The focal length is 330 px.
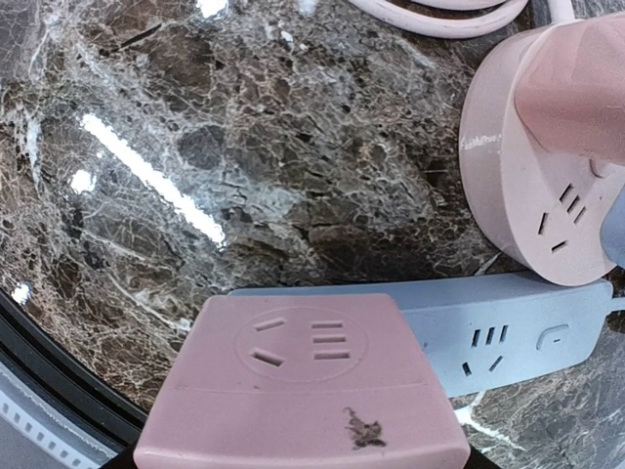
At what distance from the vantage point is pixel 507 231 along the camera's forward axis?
0.315 feet

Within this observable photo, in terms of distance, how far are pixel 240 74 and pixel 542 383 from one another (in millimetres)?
228

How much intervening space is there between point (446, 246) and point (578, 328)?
7.5 cm

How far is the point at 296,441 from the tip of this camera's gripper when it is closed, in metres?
0.047

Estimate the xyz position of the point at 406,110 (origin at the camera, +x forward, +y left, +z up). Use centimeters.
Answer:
(10.8, -3.6, 4.3)

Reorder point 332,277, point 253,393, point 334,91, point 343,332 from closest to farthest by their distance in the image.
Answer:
point 253,393 → point 343,332 → point 334,91 → point 332,277

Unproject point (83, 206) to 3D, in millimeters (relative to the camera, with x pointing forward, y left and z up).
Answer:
(115, 88, 12)

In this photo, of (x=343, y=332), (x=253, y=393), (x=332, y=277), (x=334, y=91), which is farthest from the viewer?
(x=332, y=277)

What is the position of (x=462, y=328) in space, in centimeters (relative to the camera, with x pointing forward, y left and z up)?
(10.4, -5.5, -3.2)

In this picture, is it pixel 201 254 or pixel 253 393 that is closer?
pixel 253 393

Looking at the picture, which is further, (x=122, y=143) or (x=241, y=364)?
(x=122, y=143)

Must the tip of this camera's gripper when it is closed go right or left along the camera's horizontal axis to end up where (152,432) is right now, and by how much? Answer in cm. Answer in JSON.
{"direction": "left", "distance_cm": 2.8}

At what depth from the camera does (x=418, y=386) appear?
62mm

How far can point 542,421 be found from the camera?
17.0cm

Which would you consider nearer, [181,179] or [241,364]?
[241,364]

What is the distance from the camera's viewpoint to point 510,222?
92 millimetres

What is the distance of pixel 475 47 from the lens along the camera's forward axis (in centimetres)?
10.0

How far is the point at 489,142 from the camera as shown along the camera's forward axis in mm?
90

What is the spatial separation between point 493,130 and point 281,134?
69mm

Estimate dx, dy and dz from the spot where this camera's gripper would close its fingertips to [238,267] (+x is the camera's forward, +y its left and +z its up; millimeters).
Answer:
(31, 25, 40)

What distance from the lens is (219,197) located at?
11.6cm

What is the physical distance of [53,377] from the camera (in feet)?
0.467

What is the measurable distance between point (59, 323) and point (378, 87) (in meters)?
0.176

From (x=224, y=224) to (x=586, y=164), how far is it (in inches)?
5.22

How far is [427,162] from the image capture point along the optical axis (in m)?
0.114

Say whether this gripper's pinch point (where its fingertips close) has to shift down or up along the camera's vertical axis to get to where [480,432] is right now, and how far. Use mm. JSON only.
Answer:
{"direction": "down", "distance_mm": 71}

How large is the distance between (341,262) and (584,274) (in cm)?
9.9
